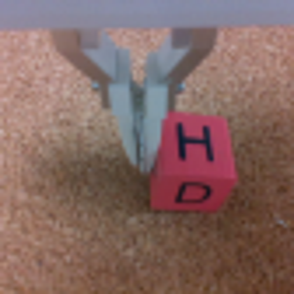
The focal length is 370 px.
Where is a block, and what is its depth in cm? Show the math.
Position in the image: (194, 169)
Opposite edges: (192, 207), (198, 116)
Span in the image = √((198 − 192)² + (207 − 116)²) = 91 px
Real span ≈ 4.4 cm
Distance from the camera = focal length × real span ÷ span in the image = 370 × 4.4 ÷ 91 = 17.9 cm
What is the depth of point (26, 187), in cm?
19.8
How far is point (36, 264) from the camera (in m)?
0.175
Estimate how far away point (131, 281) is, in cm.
17.1
